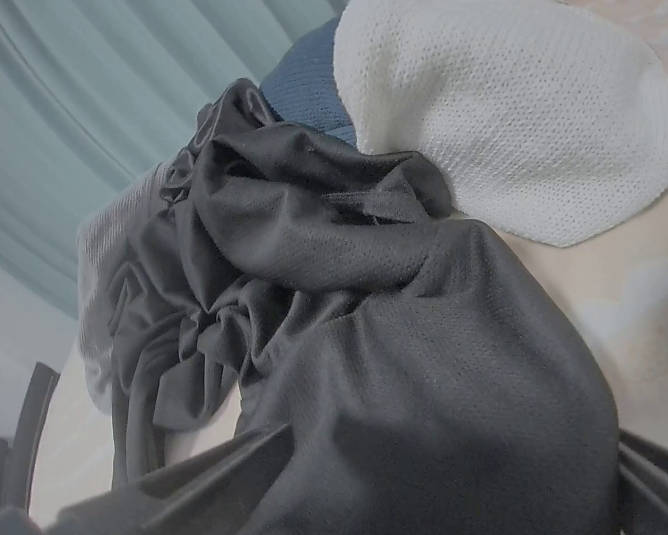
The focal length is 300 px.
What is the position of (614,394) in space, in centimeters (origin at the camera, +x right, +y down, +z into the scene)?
(7.6, 3.6, 5.4)

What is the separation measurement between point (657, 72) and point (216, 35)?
71.8cm

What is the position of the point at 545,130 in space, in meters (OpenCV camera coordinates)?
(0.068, -0.048, 0.077)

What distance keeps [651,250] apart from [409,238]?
88 millimetres

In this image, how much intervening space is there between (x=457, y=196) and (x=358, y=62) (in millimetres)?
66

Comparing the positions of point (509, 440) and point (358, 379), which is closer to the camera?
point (509, 440)

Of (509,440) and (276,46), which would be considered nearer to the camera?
(509,440)

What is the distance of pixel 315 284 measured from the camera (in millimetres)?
121

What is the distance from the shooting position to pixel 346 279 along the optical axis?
0.369 ft

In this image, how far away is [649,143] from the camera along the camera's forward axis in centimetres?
6.3

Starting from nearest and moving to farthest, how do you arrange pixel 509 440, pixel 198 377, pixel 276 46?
pixel 509 440
pixel 198 377
pixel 276 46

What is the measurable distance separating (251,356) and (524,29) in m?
0.175

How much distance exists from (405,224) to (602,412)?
3.37 inches

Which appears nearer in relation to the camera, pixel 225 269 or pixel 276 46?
pixel 225 269

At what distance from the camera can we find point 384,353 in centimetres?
10.1

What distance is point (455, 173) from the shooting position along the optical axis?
10.9cm

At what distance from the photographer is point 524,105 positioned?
77mm

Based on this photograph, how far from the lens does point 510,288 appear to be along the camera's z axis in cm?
7.9

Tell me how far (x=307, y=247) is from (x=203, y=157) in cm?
7.5

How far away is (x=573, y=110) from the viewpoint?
2.79 inches

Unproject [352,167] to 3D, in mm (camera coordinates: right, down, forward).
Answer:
(7, -41, 122)

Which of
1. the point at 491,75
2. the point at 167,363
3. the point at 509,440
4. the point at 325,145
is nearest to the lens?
the point at 509,440

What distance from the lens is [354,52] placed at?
0.278 feet
